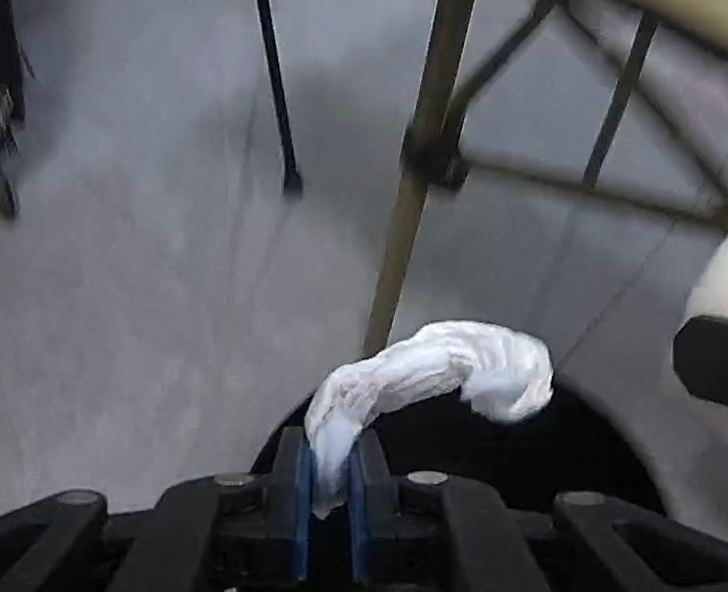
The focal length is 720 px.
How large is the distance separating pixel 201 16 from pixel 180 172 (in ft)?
1.216

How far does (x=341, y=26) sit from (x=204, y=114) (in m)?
0.302

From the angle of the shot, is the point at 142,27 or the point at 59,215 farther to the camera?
the point at 142,27

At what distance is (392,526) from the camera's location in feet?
0.315

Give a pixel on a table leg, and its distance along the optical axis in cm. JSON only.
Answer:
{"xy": [429, 124], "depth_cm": 41.1}

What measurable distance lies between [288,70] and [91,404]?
568mm

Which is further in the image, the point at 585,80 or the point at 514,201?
the point at 585,80

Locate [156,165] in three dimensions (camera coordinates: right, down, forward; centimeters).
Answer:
(-25.3, -15.9, 84.2)

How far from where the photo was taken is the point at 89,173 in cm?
82.5

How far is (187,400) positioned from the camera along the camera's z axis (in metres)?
0.654

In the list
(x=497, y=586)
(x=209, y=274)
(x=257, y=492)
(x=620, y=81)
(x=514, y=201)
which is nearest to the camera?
(x=497, y=586)

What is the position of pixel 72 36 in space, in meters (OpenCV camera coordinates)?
(-0.456, -0.407, 1.013)

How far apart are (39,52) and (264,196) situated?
0.486 metres

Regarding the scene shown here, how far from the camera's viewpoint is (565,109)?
98.6cm

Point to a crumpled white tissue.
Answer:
(433, 381)

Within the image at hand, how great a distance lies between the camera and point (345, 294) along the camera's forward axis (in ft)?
2.449

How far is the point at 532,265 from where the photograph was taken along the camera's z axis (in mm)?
795

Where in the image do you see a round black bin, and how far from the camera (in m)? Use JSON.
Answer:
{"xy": [588, 444], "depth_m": 0.376}

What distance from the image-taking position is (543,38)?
110.1 centimetres

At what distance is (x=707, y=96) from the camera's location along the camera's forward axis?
1.056 meters
